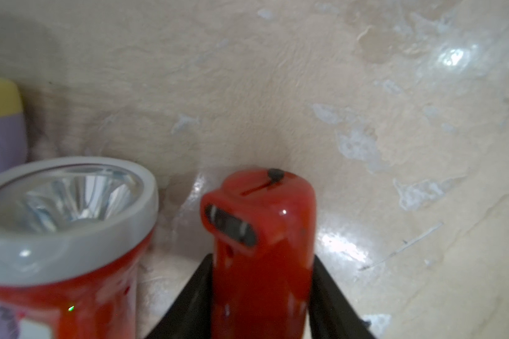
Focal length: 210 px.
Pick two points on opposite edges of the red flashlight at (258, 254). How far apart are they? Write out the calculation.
True size: about 3.6 cm
Edges: (214, 254), (313, 254)
Size in pixels = 313 - 214 = 99 px
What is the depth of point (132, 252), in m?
0.063
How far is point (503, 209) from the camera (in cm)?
9.2
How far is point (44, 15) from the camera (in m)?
0.080
